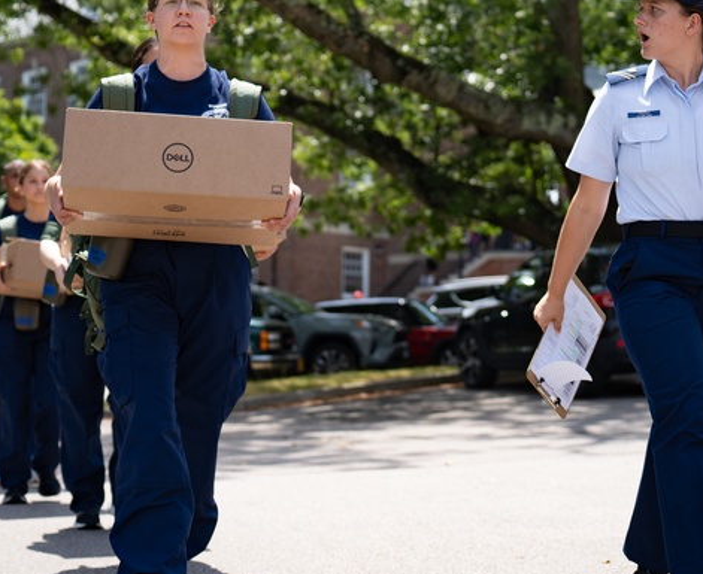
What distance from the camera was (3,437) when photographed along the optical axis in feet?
33.6

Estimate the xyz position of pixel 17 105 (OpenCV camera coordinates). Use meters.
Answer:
(-5.48, -2.98, 28.97)

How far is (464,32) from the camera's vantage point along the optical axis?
26559 millimetres

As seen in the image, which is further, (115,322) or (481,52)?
(481,52)

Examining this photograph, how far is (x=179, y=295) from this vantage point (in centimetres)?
584

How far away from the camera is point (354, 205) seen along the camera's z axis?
1254 inches

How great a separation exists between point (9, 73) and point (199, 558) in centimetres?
6574

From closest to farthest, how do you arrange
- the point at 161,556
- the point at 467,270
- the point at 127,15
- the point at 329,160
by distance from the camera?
the point at 161,556, the point at 127,15, the point at 329,160, the point at 467,270

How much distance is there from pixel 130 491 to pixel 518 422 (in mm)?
12583

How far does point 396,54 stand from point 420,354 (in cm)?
799

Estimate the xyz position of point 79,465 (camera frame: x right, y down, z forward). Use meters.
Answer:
(-1.34, 0.88, 8.81)

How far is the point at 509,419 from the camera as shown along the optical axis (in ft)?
60.4

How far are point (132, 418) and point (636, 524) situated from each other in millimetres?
1651

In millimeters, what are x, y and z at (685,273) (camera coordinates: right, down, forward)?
(1022, -43, 5545)

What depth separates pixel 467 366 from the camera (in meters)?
24.0

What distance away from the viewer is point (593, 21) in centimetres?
2941

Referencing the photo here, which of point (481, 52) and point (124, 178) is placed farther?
point (481, 52)

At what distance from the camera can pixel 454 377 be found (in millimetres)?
25531

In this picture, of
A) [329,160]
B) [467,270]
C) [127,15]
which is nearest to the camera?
[127,15]

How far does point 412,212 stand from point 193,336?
25563mm

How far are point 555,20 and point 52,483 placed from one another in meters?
15.0

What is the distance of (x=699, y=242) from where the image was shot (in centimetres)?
557

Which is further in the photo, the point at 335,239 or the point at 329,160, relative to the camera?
the point at 335,239
